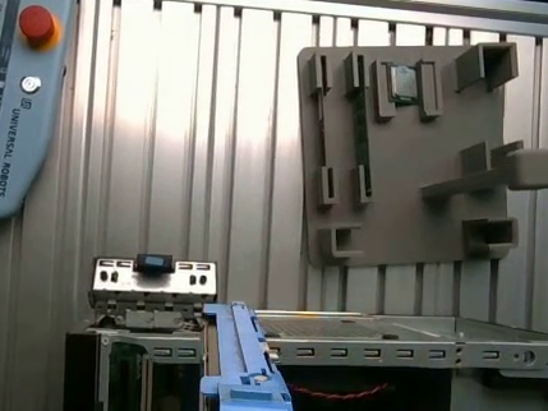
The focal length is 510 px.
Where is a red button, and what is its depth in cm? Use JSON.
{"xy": [37, 23], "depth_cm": 43.4}
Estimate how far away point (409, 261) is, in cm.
50.1
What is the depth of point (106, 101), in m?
0.49
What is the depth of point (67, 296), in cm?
48.2
